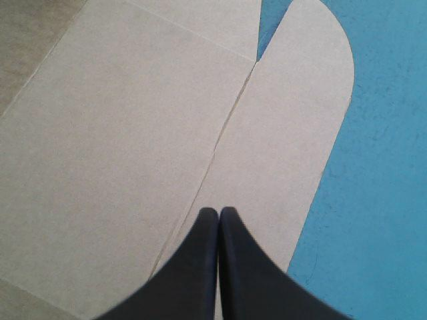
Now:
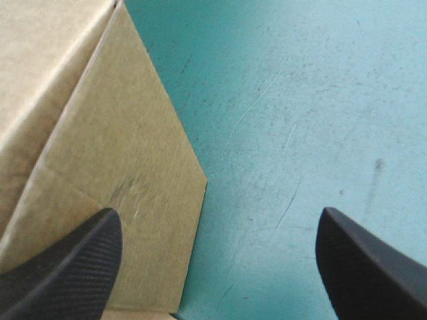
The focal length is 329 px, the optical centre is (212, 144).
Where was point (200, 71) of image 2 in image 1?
out of view
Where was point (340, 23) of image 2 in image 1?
out of view
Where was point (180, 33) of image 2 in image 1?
out of view
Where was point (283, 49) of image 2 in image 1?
out of view
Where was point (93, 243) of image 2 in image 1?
on the gripper
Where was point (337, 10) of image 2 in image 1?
out of view
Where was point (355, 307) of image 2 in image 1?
on the gripper
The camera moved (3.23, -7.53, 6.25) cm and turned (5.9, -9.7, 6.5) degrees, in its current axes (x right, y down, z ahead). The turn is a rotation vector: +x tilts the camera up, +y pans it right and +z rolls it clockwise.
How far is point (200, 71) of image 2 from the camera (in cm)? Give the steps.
In image 1: out of view, so can't triangulate
Estimated depth ≈ 32.3 cm
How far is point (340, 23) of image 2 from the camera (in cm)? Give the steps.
In image 1: out of view, so can't triangulate
Estimated depth ≈ 32.3 cm
